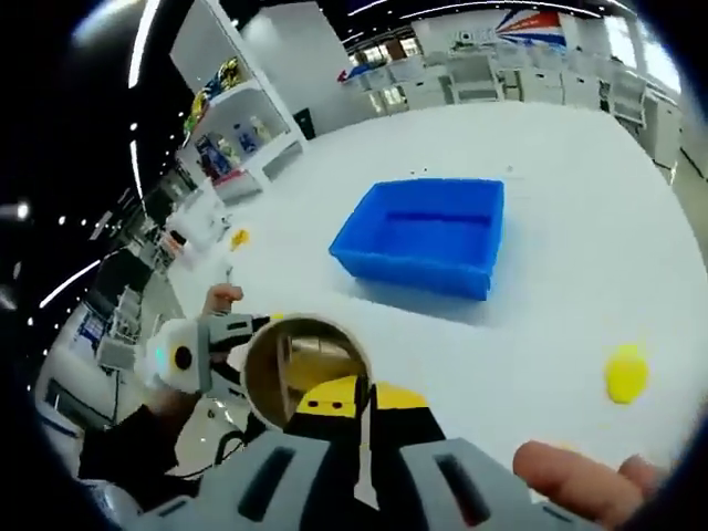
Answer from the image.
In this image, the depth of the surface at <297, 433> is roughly 6 centimetres.
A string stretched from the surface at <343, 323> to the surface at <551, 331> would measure 29 centimetres.
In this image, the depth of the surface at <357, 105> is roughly 237 centimetres.
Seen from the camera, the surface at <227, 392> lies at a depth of 19 centimetres.
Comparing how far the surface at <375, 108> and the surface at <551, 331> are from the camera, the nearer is the surface at <551, 331>.
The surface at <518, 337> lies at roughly 22 centimetres from the camera.
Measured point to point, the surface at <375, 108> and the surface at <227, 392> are 298 centimetres apart.
